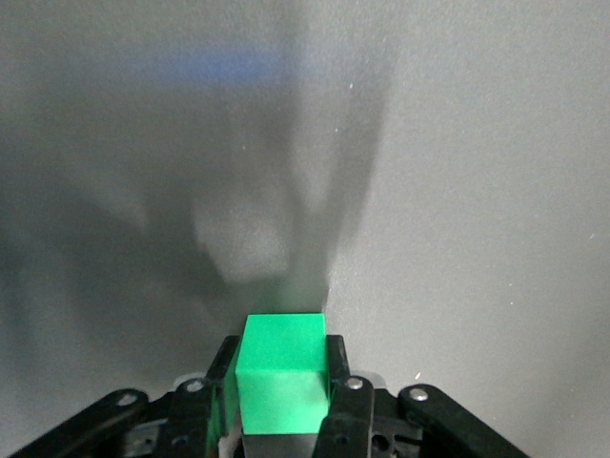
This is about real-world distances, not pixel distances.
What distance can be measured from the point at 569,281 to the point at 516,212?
2.24 inches

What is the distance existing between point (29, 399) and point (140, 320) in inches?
2.85

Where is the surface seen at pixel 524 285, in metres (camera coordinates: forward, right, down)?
(0.181, 0.107, 0.026)

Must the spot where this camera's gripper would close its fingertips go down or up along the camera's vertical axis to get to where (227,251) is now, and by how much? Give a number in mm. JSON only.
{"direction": "up", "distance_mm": 55}

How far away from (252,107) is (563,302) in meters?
0.18

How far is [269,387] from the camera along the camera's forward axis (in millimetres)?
139

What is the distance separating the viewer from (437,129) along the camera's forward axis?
0.455ft

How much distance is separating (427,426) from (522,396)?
0.16 m

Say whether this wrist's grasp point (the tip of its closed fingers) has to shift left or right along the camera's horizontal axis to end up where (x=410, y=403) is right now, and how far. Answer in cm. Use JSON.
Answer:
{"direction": "right", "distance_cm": 4.0}

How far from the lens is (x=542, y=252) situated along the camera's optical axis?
0.17m

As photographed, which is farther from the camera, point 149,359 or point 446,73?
point 149,359

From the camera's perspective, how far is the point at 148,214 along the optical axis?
0.14m

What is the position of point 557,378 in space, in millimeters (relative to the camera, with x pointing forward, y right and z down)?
(218, 148, 86)

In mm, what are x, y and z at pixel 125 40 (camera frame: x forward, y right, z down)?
(113, -56, -59)

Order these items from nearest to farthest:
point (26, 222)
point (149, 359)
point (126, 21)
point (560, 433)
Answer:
point (126, 21) < point (26, 222) < point (149, 359) < point (560, 433)

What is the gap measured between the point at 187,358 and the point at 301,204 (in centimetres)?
9.4

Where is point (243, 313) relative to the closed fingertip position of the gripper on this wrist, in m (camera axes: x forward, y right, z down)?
(0.002, -0.019, -0.026)

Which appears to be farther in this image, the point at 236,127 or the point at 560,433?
the point at 560,433

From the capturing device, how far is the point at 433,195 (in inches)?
5.96

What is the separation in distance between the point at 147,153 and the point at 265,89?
0.05 metres

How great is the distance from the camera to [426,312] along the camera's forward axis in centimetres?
18.0

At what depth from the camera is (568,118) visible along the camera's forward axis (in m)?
0.14

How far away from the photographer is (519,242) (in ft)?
0.55

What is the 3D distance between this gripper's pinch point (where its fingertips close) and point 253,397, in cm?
2.6

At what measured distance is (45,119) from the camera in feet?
0.39

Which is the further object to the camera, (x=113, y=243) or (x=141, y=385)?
(x=141, y=385)

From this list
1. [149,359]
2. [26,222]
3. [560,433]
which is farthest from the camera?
[560,433]
